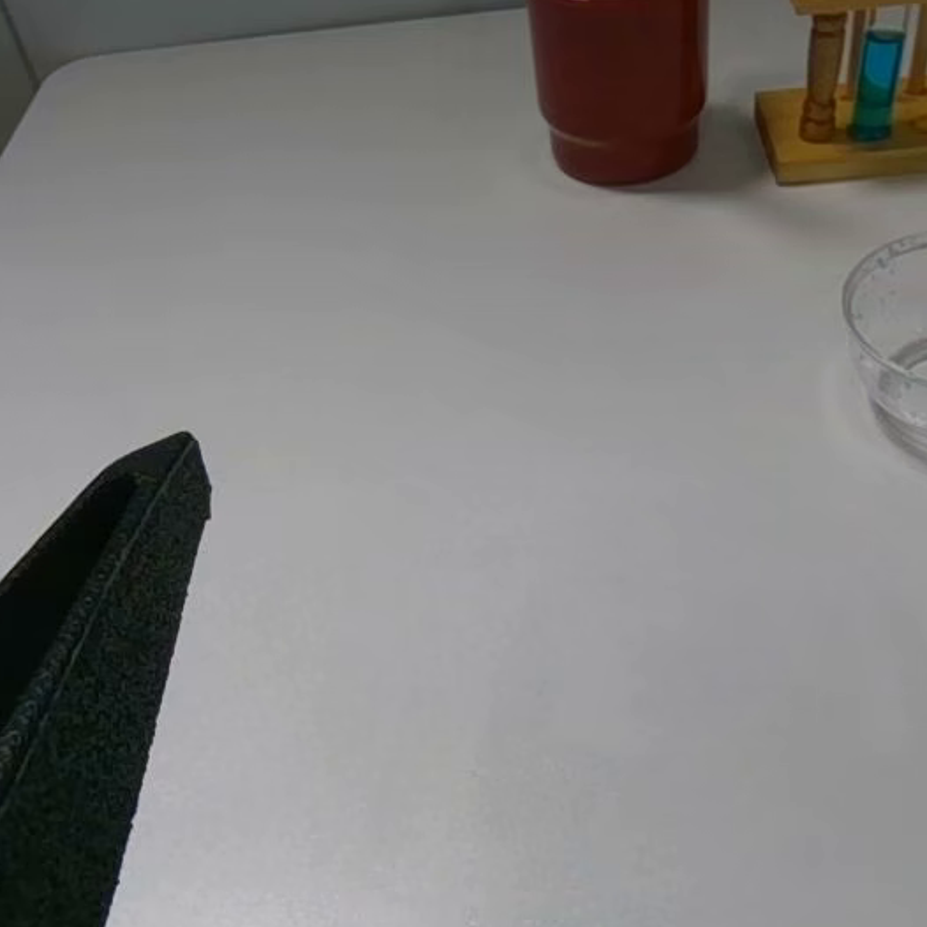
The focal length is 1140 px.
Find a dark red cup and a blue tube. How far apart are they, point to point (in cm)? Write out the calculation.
Dark red cup: pixel (614, 41), depth ≈ 46.7 cm
Blue tube: pixel (882, 46), depth ≈ 48.2 cm
Gap in the image plane ≈ 11.5 cm
Depth gap = 48.2 - 46.7 = 1.5 cm
Distance = √(gap in the image plane² + depth gap²) = √(11.5² + 1.5²) = 11.6 cm
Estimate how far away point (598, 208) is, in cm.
49.7
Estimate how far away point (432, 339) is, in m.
0.449
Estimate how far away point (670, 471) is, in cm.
38.9
